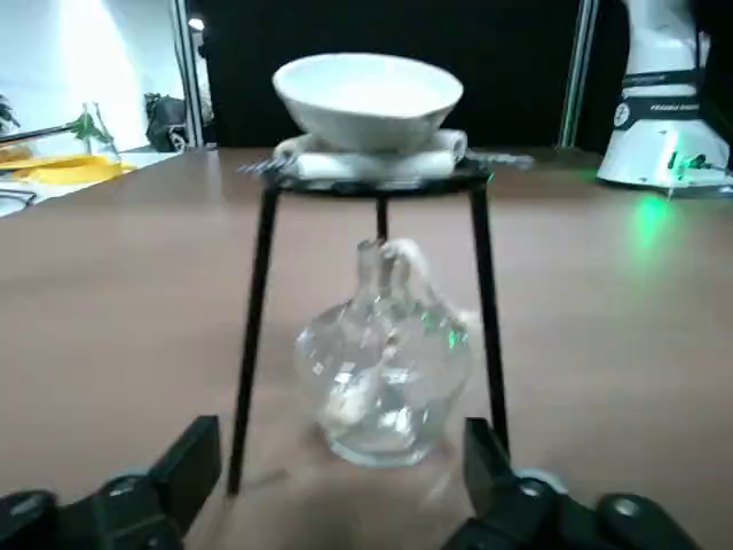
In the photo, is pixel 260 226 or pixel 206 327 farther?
pixel 206 327

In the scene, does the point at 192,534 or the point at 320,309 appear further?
the point at 320,309

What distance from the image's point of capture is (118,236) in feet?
1.668

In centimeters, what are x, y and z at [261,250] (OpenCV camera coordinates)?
(-3.6, -1.0, 14.8)

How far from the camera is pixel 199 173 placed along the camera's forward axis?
0.926 metres

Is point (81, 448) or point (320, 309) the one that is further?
point (320, 309)

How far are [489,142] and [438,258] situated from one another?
40.57 inches

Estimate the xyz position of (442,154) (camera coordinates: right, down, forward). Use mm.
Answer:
(23, -40, 140)

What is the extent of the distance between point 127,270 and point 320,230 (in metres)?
0.210

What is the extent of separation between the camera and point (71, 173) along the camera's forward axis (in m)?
0.849

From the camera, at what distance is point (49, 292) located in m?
0.365

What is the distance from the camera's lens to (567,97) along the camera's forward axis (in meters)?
1.292

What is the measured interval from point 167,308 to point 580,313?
0.311m

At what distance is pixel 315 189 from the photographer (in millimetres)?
131

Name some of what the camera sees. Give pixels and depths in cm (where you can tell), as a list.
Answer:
- clay triangle (441, 162): 13.7 cm
- crucible (369, 100)
- alcohol lamp (385, 374): 17.4 cm

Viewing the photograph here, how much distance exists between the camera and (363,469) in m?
0.191

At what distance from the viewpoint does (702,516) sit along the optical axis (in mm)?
170

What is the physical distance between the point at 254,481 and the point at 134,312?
20.4cm
